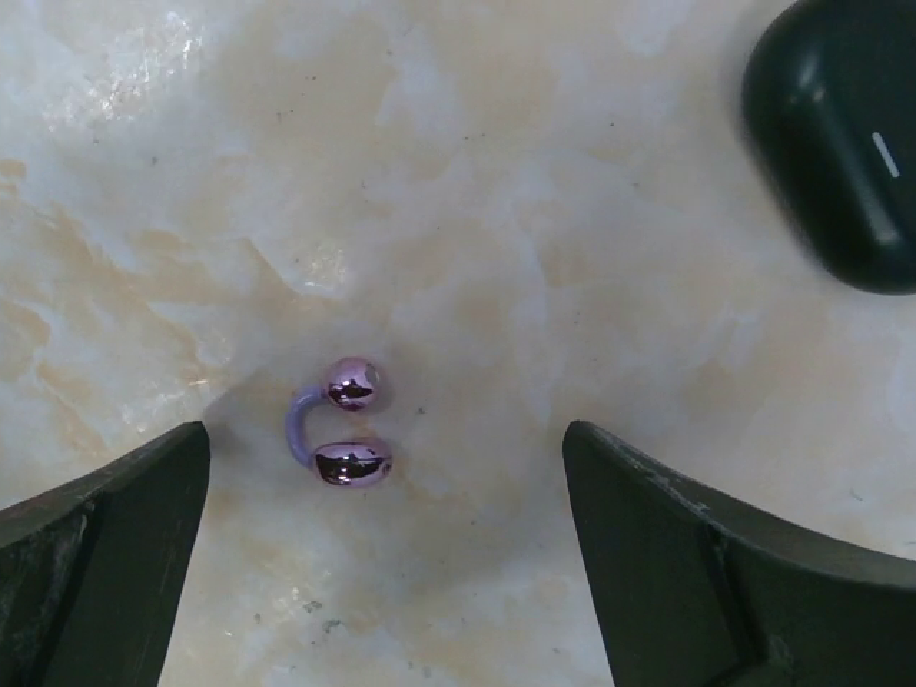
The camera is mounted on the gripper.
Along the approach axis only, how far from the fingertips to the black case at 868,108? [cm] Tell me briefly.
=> 3.2 cm.
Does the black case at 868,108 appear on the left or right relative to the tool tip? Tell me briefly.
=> Right.
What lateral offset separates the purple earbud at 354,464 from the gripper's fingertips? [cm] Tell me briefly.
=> That's 0.7 cm to the left.
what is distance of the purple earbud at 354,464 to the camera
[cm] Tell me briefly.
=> 14.0 cm, roughly.
